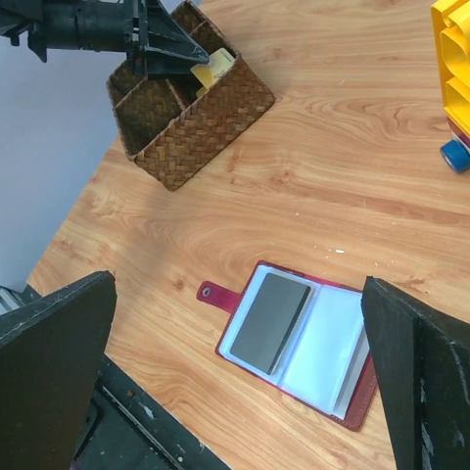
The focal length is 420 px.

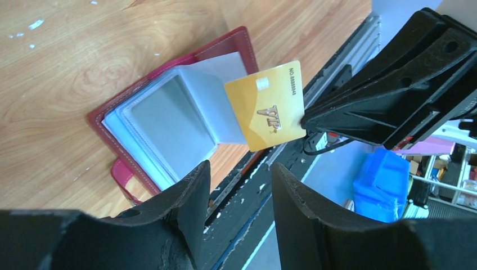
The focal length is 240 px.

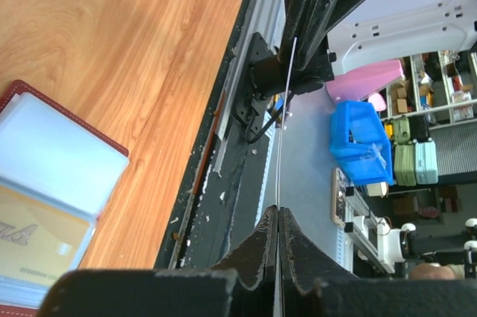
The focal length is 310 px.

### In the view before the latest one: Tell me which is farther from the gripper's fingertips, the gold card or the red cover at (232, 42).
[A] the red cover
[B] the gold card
A

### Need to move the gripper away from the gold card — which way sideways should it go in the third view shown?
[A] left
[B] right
B

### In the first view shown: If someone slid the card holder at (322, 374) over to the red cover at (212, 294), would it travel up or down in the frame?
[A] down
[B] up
B

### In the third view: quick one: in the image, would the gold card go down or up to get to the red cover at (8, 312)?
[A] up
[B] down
B

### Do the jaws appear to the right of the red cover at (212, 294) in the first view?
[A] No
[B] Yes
B

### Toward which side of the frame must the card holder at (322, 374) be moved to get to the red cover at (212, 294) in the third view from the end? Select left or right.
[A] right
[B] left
B

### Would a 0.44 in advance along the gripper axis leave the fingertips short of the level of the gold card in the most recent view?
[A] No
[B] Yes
B

